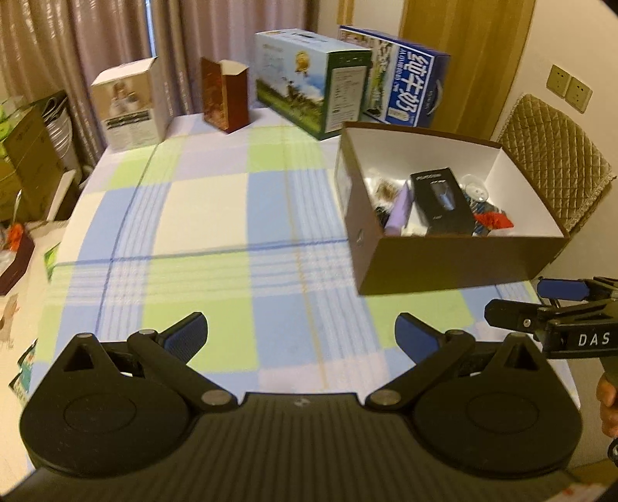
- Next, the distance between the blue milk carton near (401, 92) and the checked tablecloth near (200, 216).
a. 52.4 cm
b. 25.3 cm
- a
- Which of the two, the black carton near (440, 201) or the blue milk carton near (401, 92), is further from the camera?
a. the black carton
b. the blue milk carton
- b
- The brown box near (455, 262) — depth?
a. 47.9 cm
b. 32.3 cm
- b
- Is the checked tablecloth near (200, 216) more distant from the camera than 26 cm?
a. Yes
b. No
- a
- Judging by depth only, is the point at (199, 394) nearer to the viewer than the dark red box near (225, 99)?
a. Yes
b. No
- a
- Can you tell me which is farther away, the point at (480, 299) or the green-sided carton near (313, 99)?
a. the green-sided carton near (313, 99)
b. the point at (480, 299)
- a
